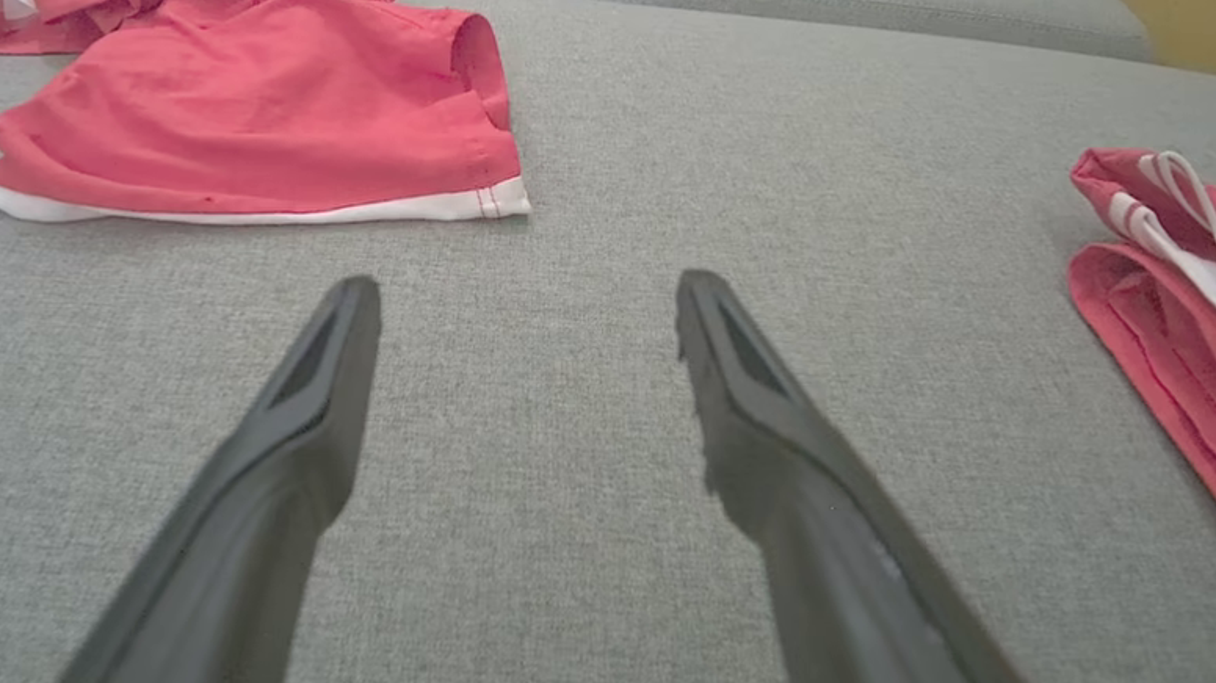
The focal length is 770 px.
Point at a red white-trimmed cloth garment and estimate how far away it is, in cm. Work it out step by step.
Position in the image: (268, 101)
Endpoints: (54, 79), (500, 67)
Apparent size = √((500 − 54)² + (79 − 67)²) = 446 px
True size ≈ 17.6 cm
Depth = focal length × true size ÷ apparent size = 770 × 17.6 ÷ 446 = 30.4 cm
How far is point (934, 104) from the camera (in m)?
0.38
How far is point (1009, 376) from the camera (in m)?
0.24
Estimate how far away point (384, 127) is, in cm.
30.0
